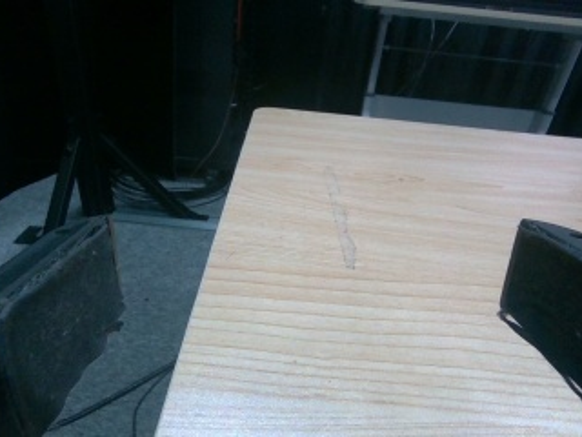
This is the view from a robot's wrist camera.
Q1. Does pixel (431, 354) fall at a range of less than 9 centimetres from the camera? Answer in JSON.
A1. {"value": false}

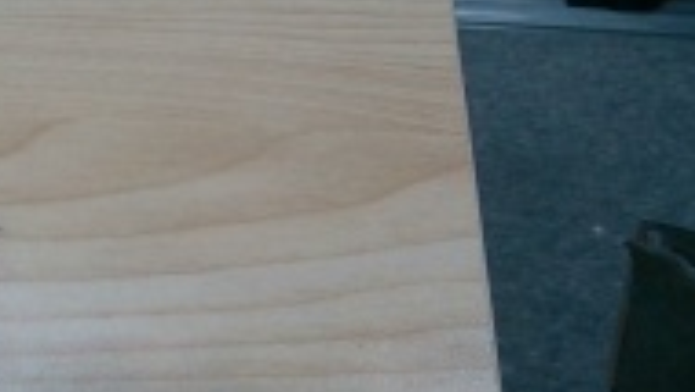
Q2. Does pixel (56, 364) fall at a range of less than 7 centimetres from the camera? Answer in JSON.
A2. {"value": false}

